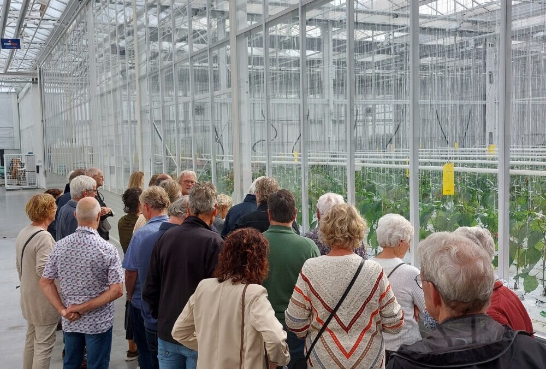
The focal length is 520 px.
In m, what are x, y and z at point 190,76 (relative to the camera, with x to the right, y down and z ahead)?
(-1.31, -1.73, 8.38)

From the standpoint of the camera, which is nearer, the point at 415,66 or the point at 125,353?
the point at 415,66

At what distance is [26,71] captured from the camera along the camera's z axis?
3034 cm

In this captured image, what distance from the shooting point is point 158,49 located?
9.84 m

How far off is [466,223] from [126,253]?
2.44 meters

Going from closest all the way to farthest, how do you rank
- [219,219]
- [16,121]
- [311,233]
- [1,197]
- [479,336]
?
[479,336] < [311,233] < [219,219] < [1,197] < [16,121]

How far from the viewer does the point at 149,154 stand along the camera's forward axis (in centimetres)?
1113

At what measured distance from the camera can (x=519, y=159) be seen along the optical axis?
319cm

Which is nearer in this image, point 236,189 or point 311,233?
point 311,233

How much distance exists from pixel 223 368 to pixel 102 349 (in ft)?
5.72

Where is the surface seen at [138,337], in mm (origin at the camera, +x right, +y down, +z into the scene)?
(-1088, 1236, 4250)

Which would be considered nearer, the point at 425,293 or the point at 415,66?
the point at 425,293

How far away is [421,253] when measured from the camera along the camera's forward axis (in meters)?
1.63

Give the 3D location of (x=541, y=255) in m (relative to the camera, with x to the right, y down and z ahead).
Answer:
(1.58, 0.41, 3.08)

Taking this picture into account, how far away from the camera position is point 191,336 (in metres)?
2.73

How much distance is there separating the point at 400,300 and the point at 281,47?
3741 mm

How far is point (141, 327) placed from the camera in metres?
4.20

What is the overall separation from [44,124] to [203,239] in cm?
3125

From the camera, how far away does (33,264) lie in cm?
423

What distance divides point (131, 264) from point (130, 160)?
9116 millimetres

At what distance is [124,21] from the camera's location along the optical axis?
1234 centimetres

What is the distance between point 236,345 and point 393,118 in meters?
2.43

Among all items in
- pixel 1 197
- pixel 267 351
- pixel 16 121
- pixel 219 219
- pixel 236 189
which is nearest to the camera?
pixel 267 351
